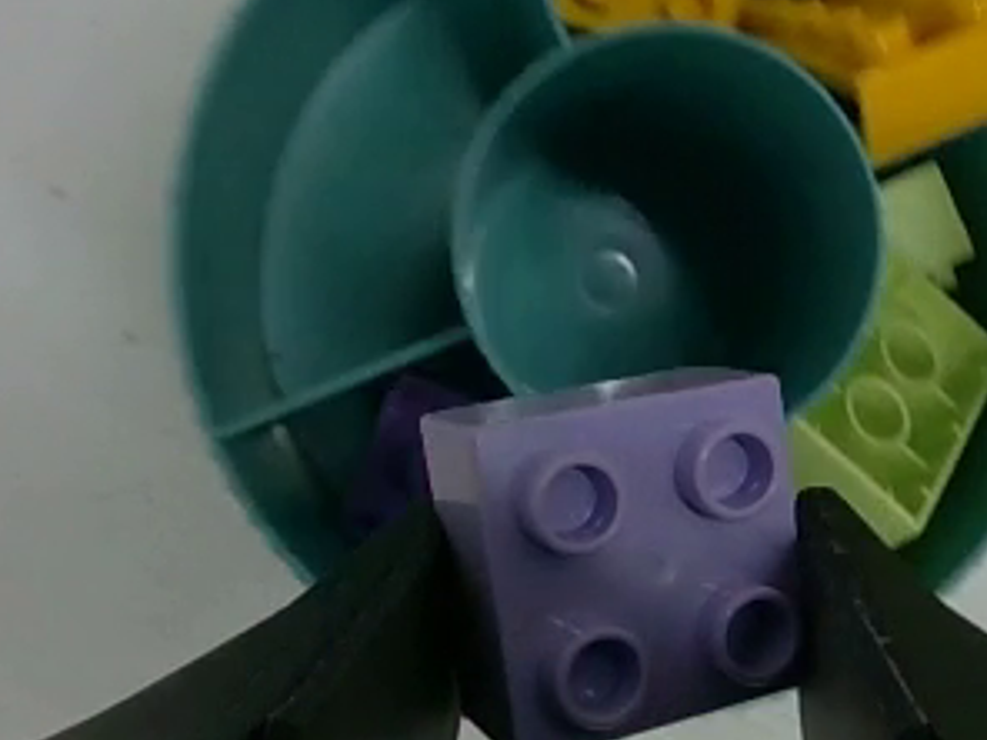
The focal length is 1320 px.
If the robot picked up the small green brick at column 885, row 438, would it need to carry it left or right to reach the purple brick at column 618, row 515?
left
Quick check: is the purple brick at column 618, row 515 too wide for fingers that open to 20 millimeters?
Yes
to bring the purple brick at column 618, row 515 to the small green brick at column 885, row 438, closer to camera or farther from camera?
farther
